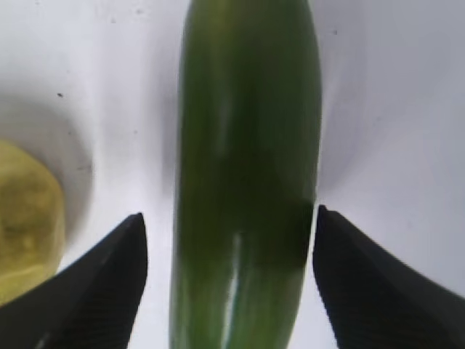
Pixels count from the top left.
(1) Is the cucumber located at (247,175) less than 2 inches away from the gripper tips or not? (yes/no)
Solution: Yes.
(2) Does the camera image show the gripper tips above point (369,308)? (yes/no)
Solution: Yes.
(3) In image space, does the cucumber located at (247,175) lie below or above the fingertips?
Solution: Above.
